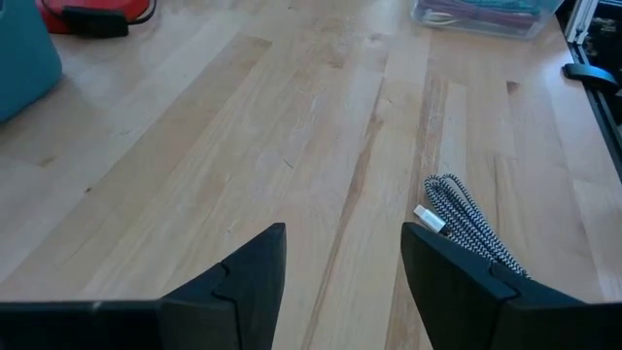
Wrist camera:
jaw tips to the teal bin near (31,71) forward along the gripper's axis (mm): 196
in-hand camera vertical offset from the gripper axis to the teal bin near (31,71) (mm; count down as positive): -50
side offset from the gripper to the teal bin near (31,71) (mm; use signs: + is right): -262
